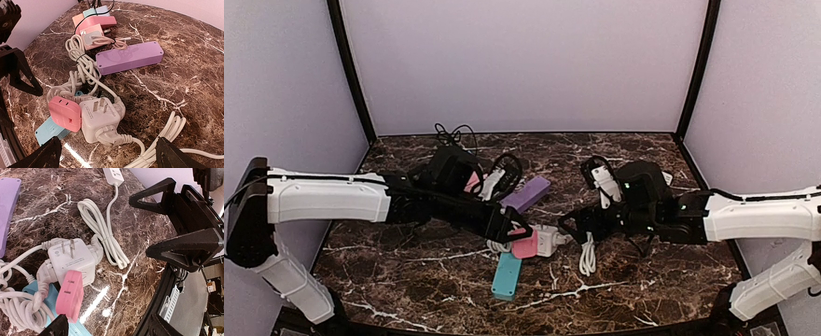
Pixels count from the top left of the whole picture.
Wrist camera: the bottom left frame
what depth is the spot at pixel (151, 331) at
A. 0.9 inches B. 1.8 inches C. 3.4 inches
C
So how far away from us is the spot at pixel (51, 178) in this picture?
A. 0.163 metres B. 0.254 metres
B
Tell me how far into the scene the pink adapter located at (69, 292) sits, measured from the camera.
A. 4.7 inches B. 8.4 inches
A
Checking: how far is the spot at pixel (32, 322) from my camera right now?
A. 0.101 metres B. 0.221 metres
A
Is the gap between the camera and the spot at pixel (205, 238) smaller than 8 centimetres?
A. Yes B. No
B
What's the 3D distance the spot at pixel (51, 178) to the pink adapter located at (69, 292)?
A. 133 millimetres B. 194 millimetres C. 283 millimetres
C
